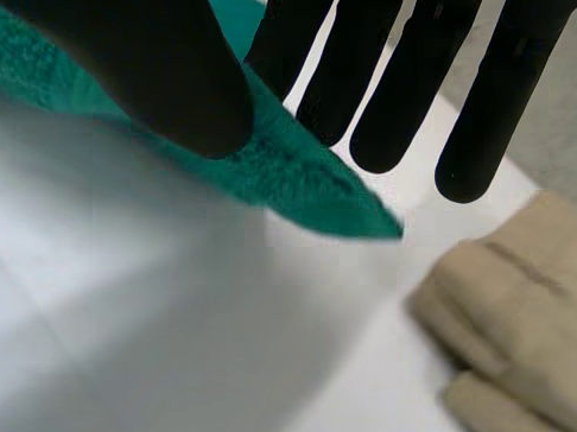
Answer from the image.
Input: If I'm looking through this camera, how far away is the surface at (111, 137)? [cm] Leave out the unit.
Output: 22.0
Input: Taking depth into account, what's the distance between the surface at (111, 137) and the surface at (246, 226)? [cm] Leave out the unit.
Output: 7.6
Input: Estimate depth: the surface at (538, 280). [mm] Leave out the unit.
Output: 232
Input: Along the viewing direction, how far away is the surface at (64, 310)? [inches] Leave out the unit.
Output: 6.6
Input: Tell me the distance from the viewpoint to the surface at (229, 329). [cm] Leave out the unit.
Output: 19.6
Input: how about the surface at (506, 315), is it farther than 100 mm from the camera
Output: yes
